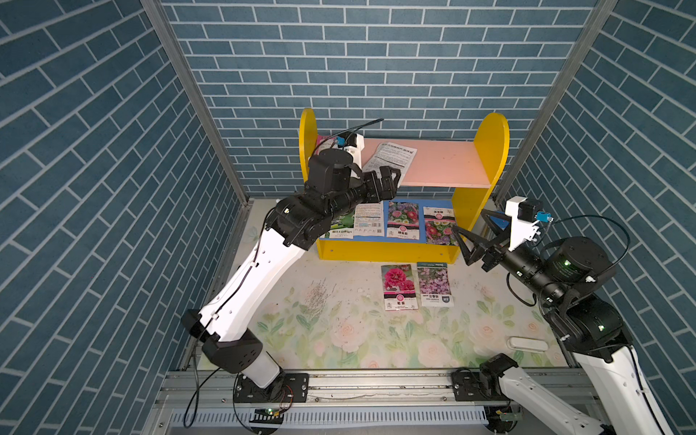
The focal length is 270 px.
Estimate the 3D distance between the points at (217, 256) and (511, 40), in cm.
124.3
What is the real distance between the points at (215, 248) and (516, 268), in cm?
101.5
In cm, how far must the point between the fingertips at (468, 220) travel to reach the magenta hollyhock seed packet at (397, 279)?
47.2
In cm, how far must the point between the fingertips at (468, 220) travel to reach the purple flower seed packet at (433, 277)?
45.3
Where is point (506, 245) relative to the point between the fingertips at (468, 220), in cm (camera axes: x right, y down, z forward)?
3.3, 4.4, -8.8
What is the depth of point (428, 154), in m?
0.781
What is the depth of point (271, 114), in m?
0.954
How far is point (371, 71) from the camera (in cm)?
84.6
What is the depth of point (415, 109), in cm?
94.4
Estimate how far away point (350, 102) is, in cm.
92.3
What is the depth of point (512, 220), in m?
0.457
